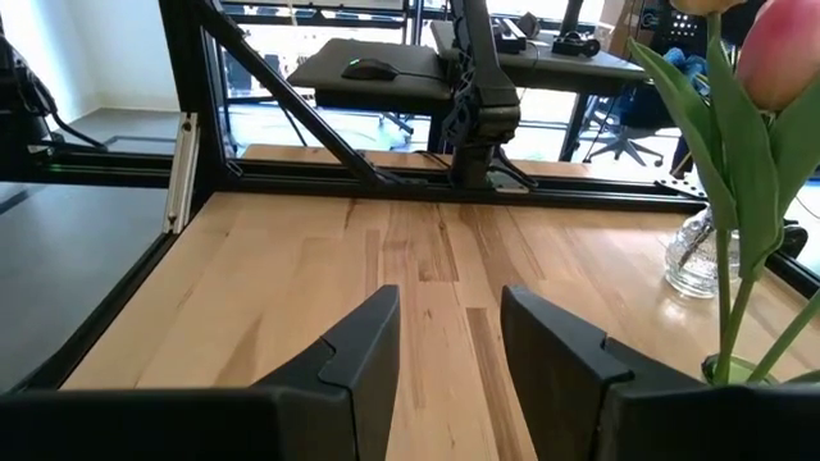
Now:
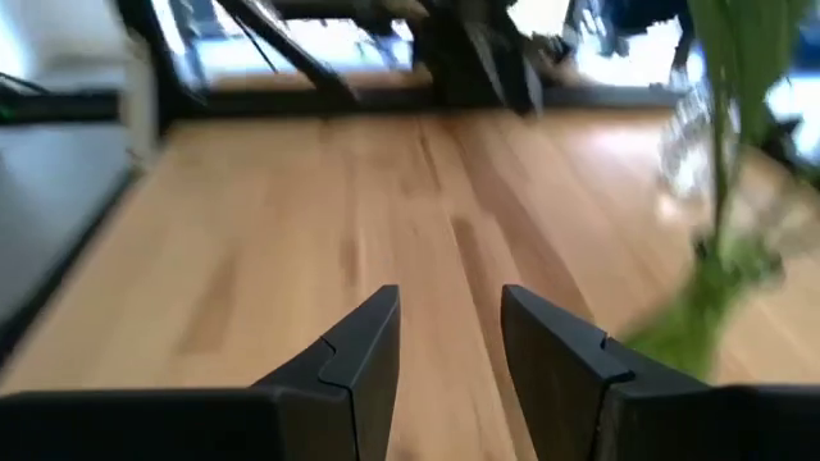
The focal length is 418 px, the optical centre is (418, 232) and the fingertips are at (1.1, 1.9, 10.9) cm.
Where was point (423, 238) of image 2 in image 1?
[438, 324]
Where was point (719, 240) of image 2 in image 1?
[726, 358]
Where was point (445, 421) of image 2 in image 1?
out of view
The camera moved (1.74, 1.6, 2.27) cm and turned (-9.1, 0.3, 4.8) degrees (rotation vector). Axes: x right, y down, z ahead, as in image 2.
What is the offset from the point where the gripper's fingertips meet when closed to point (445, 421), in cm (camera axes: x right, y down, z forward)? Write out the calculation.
Match in image 1: out of view, so can't triangulate
Depth ≈ 25.1 cm
Right of the camera ≈ 1.6 cm
Down from the camera ≈ 11.5 cm
Offset = (right, down, depth) - fingertips = (1.6, 11.5, 25.1) - (1.1, 1.9, 10.9) = (0.5, 9.6, 14.2) cm
Between the fingers? no
